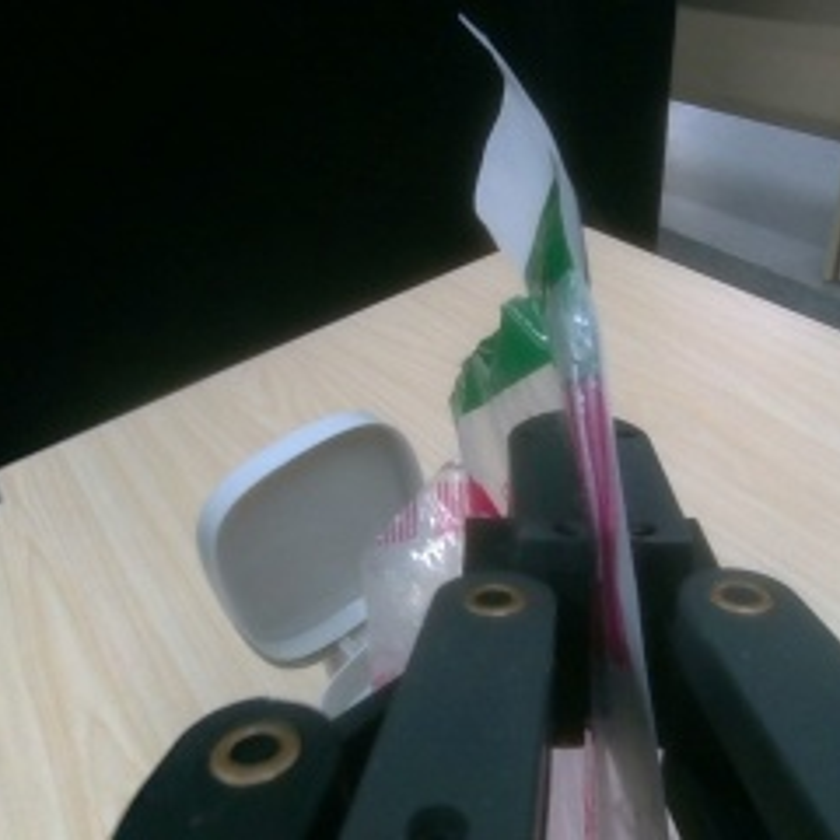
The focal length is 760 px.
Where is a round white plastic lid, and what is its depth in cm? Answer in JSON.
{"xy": [295, 512], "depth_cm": 23.2}
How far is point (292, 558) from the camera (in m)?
0.240
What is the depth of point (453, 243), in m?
1.258
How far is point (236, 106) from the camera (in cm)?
97.8
